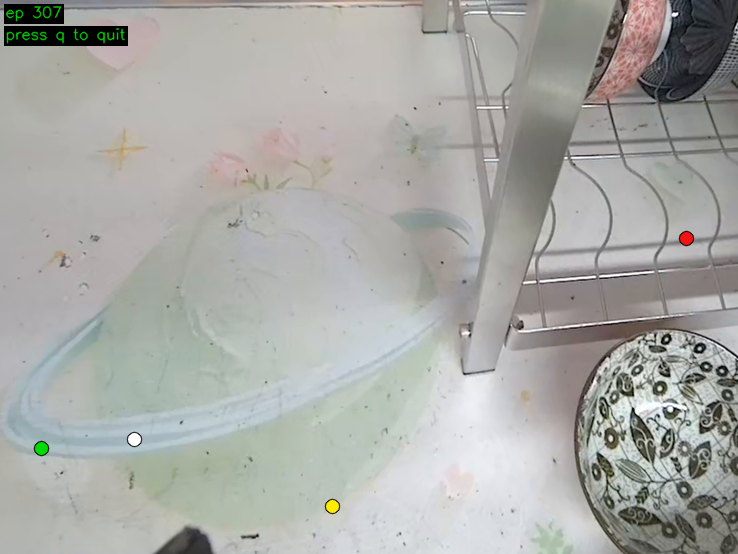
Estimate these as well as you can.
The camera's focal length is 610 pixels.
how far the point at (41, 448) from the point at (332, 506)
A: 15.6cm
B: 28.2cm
A

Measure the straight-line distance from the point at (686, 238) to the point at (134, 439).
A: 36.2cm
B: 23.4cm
A

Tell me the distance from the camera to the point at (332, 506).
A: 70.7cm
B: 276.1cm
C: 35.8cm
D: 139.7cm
C

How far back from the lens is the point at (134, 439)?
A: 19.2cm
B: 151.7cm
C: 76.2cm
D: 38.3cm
D

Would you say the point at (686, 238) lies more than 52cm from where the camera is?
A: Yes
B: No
B

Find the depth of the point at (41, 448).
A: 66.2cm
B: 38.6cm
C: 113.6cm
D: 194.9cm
B

